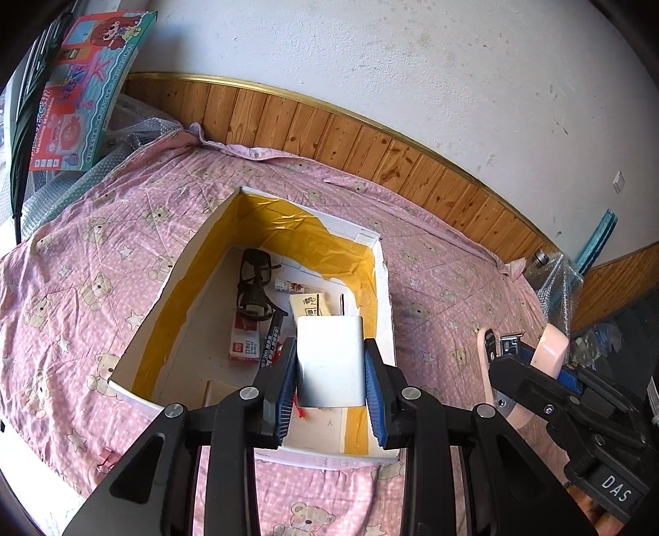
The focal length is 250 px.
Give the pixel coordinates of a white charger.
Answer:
(330,359)

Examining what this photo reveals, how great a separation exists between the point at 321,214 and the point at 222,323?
8.07 inches

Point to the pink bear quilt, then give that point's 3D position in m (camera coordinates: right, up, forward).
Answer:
(124, 248), at (-0.340, 0.052, 0.315)

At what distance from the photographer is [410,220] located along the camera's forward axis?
739mm

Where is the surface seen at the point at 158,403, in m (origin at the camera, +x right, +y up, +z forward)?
(-0.181, -0.132, 0.200)

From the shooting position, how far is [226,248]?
1.235 ft

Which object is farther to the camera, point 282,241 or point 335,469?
point 282,241

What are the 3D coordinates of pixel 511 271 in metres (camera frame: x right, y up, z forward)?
(0.715, 0.030, 0.807)

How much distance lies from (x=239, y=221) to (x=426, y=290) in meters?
0.402

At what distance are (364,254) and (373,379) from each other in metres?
0.314

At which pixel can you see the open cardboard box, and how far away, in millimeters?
(383, 289), 295 millimeters

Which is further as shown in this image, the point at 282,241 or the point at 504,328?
the point at 504,328

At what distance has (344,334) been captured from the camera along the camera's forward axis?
0.110m

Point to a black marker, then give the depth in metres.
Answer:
(272, 338), 0.298 metres

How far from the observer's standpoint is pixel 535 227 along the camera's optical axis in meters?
0.724

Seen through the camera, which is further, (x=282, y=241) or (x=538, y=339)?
(x=538, y=339)

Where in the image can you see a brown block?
(220, 392)

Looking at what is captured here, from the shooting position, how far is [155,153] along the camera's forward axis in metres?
0.473

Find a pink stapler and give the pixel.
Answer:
[548, 346]

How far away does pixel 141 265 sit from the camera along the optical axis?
31.5cm

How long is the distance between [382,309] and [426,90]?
0.613 m

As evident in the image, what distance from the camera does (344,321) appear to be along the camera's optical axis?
0.113 metres

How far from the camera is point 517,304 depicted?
27.28 inches
